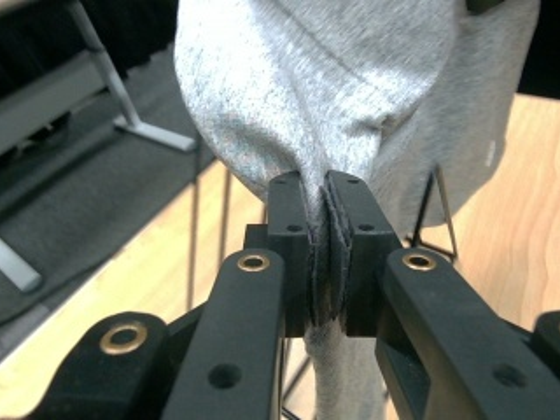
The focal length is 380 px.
Question: Depth reading at the spot at pixel (149,62)? No need to be exact.
Answer: 225 cm

Question: farther from camera: the spot at pixel (525,223) or the spot at pixel (300,261)?
Answer: the spot at pixel (525,223)

Question: Is the spot at pixel (373,237) more than 10 cm from where the picture was taken? Yes or no?
Answer: no

